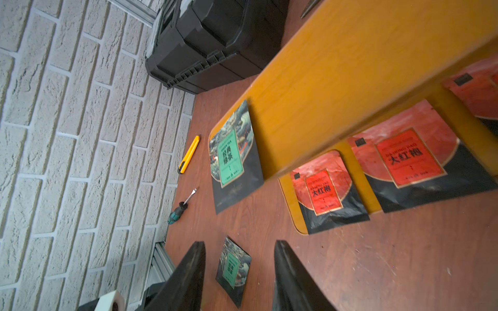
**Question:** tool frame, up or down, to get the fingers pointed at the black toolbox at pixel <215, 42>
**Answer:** It's up in the gripper's frame.

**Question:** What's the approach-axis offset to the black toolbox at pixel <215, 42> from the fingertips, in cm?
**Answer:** About 29.7 centimeters along the axis.

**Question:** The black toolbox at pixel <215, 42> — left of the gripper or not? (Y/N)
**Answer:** Y.

